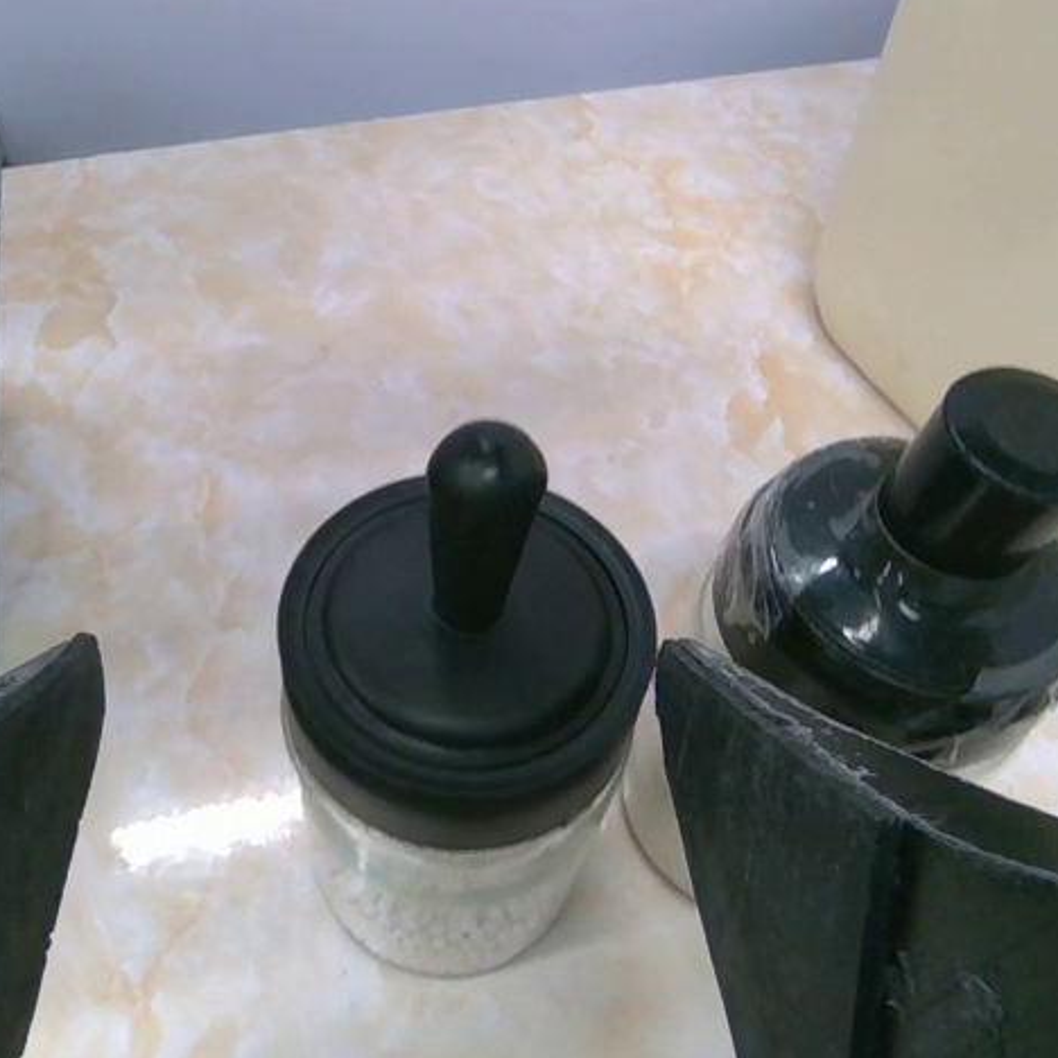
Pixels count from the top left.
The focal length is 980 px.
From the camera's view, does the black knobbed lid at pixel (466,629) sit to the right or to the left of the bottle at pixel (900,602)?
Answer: left
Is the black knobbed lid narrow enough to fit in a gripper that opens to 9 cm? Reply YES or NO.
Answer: YES
